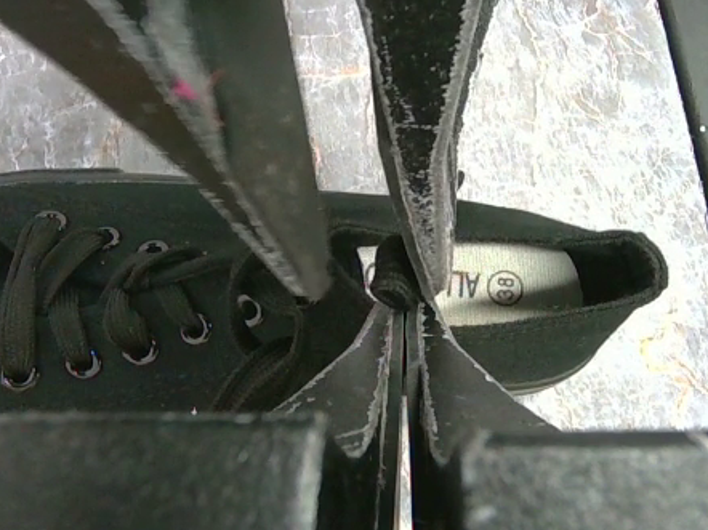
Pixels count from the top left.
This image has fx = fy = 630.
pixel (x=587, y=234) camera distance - 0.179 meters
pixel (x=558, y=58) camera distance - 0.271 meters
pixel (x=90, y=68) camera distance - 0.078 meters
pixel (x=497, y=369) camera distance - 0.186 meters
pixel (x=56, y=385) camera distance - 0.185 meters
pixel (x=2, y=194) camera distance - 0.201 meters
